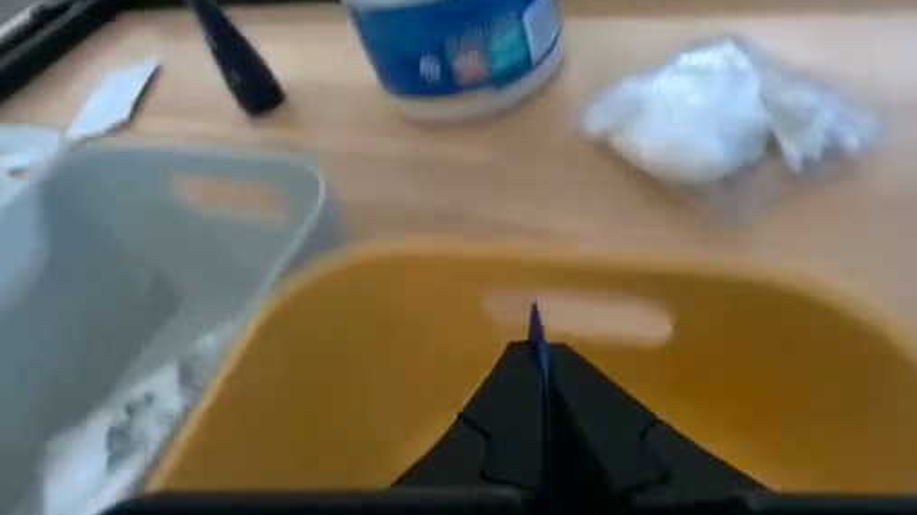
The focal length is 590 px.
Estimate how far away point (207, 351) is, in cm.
22.5
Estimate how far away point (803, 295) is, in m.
0.121
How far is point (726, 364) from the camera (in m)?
0.146
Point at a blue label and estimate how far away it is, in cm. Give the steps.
Position in the image: (462, 42)
Edge pixels: (374, 64), (556, 4)
Size in pixels = sqrt((556 - 374)**2 + (64 - 4)**2) = 192 px
Physical size ~ 9.7 cm
Distance = focal length * physical size / size in pixels = 590 * 9.7 / 192 = 29.8 cm
